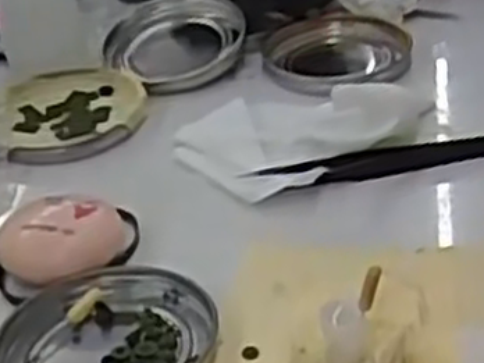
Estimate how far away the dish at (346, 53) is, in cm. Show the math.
Edges: (262, 66), (411, 36)
True size ≈ 8.2 cm
Apparent size = sqrt((411 - 262)^2 + (66 - 36)^2) = 152 px
Focal length ≈ 1060 px
Distance from the camera = focal length * true size / apparent size = 1060 * 8.2 / 152 = 57.2 cm
